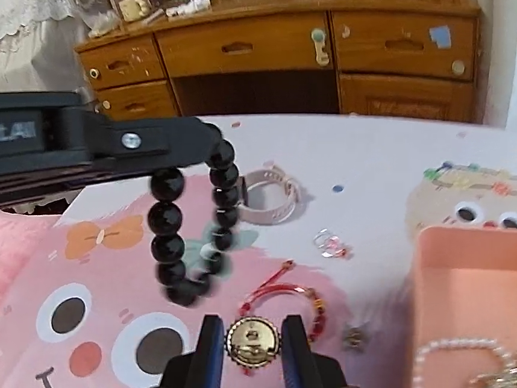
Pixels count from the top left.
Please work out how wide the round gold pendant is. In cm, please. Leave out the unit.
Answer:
1.9
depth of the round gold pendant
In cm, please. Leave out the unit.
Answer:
12.9
